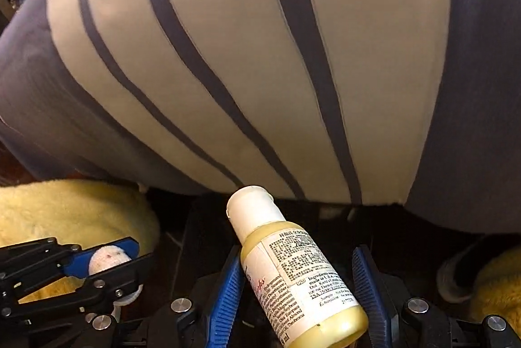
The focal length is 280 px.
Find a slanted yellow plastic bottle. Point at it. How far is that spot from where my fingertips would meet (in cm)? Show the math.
Where the fingertips would meet: pixel (298, 262), depth ≈ 12.9 cm
Slanted yellow plastic bottle: pixel (302, 286), depth ≈ 8.6 cm
Ahead = object depth − fingertip depth = 8.6 − 12.9 = -4.3 cm
Right of the fingertips ≈ 0.1 cm
Down from the fingertips ≈ -0.4 cm
Straight-line distance = √(ahead² + right² + down²) = √((-4.3)² + 0.1² + (-0.4)²) = 4.3 cm
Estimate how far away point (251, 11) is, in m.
0.078
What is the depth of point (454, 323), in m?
0.069
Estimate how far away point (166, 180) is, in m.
0.285
